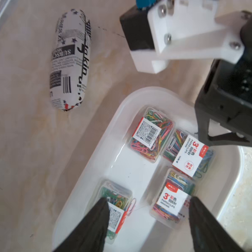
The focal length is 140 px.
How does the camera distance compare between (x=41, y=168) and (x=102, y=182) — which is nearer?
(x=102, y=182)

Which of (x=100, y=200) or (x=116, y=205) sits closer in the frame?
(x=100, y=200)

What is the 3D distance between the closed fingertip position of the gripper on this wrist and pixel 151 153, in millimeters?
123

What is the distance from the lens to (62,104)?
0.237 meters

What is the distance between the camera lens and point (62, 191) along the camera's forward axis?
0.857 ft

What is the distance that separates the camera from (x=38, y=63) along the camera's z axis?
288 mm

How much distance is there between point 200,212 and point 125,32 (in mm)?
123

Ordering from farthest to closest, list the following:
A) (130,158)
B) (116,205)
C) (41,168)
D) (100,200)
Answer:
(41,168) → (130,158) → (116,205) → (100,200)

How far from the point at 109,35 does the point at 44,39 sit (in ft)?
0.408

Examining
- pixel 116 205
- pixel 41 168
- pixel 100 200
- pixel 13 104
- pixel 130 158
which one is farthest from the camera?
pixel 13 104

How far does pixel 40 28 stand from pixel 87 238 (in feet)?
1.128

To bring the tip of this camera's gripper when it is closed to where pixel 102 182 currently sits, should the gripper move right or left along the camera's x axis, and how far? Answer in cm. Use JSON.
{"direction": "left", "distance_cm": 5.2}

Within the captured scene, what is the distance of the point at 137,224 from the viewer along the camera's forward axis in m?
0.227

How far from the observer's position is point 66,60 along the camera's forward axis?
233mm

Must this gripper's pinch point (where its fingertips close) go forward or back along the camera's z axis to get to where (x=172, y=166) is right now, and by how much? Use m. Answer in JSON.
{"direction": "forward", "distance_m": 0.123}

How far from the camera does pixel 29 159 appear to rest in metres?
0.280

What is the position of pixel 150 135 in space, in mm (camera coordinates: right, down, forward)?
(39, 13, 213)

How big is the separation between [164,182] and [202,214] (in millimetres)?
134

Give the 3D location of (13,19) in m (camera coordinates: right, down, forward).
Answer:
(-0.213, -0.194, 0.308)

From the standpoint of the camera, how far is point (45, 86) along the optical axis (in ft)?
0.925

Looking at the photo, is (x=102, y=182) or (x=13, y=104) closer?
(x=102, y=182)

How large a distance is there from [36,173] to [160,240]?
23.3 cm

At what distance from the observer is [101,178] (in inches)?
9.45

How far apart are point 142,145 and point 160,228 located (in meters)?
0.125

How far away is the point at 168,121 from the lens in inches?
8.37

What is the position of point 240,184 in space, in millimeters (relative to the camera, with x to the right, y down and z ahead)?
(176, 84, 194)

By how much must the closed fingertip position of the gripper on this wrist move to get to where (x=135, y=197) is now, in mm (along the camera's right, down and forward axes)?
(1, 57, 135)
